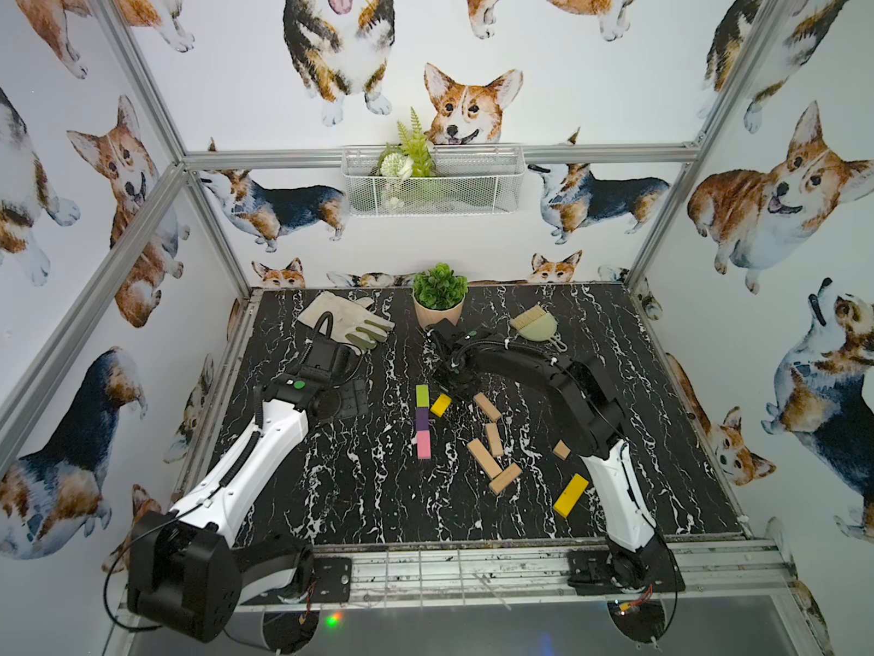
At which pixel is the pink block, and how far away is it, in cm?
(423, 440), 92.1 cm
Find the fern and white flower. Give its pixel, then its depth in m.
(410, 157), 0.834 m
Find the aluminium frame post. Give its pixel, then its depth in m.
(111, 12), 0.714 m
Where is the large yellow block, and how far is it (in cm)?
(576, 487), 85.7 cm
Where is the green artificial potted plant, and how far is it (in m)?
(440, 287), 1.028 m
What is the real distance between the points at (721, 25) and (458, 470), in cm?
102.4
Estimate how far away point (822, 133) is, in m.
0.693
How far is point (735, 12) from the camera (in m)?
0.762
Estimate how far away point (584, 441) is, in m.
0.571
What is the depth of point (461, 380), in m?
0.850
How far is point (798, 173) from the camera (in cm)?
73.5
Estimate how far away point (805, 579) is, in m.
0.736
